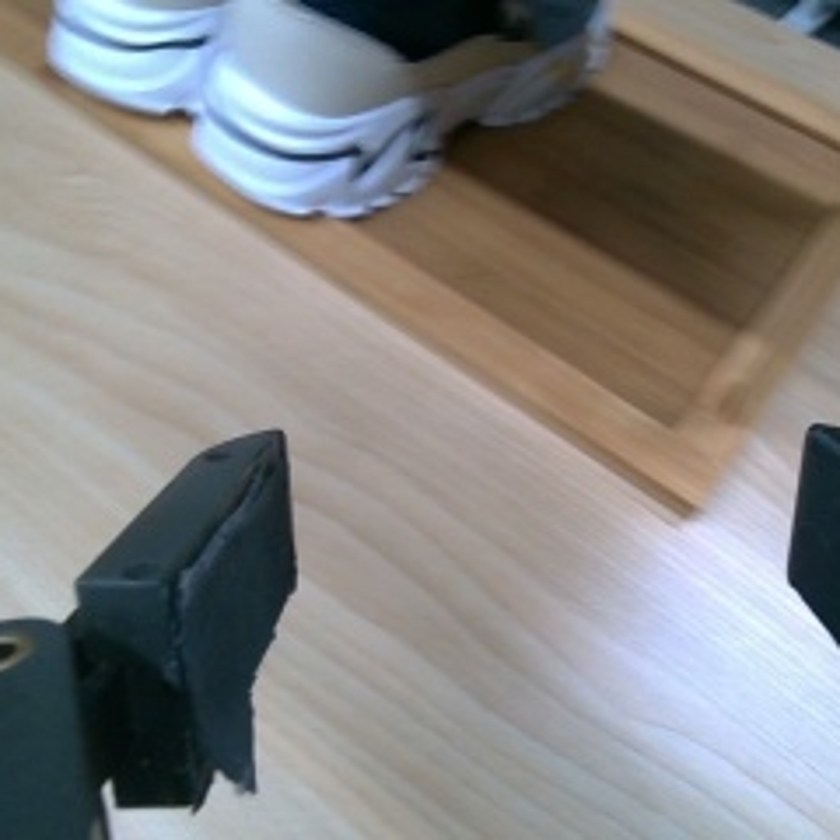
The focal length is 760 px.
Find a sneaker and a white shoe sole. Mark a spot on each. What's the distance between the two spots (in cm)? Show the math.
Sneaker: at (348, 78), depth ≈ 26.4 cm
White shoe sole: at (313, 166), depth ≈ 27.9 cm
Difference across the image ≈ 3.0 cm
Depth difference = 27.9 − 26.4 = 1.5 cm
Total distance = √(difference across the image² + depth difference²) = √(3.0² + 1.5²) = 3.4 cm
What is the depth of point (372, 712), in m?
0.209
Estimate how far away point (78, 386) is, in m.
0.253
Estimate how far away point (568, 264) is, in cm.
30.0
